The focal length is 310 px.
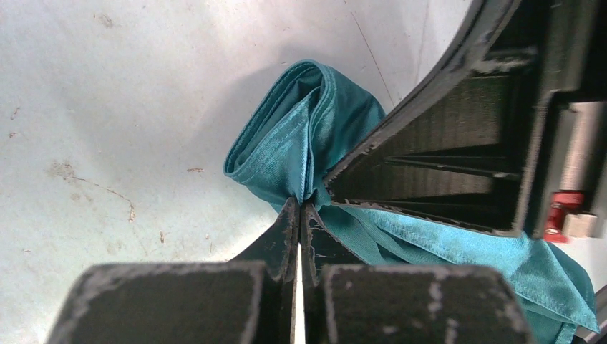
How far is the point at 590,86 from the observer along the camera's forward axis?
3.28 inches

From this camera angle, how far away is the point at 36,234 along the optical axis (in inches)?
5.40

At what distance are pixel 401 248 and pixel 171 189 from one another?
0.138 metres

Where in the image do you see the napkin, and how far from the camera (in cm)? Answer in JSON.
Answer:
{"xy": [308, 122], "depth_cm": 14.0}

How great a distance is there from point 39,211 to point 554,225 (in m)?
0.205

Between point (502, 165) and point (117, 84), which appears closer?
point (502, 165)

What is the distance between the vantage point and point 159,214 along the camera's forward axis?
15.2 centimetres

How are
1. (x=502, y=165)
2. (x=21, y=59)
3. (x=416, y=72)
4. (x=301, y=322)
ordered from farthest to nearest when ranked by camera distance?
(x=416, y=72) > (x=21, y=59) > (x=502, y=165) > (x=301, y=322)

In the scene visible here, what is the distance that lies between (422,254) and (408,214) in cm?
7.9

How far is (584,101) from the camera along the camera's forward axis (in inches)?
3.30

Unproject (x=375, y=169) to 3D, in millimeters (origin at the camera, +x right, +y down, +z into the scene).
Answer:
(31, -2, 134)

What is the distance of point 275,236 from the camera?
9.9 centimetres

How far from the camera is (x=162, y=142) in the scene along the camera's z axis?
0.493 feet

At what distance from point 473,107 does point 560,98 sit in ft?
0.076

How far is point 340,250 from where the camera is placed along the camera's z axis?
87 mm

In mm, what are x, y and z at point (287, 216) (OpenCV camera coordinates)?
(-7, 17, 121)

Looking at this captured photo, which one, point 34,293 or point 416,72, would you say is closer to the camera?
point 34,293

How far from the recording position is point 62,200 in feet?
0.457
